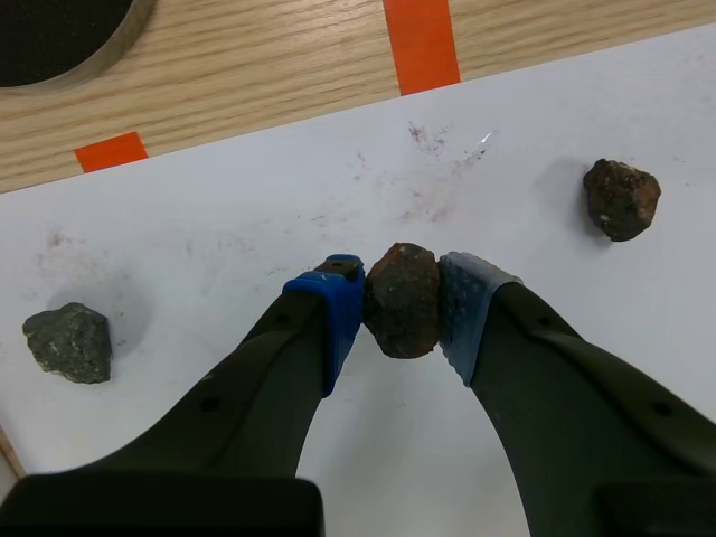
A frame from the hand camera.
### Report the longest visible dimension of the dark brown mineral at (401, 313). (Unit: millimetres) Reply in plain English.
Estimated 35 millimetres.

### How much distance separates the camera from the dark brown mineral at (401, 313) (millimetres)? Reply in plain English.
Roughly 129 millimetres from the viewpoint.

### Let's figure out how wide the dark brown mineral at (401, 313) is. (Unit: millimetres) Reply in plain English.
Around 22 millimetres across.

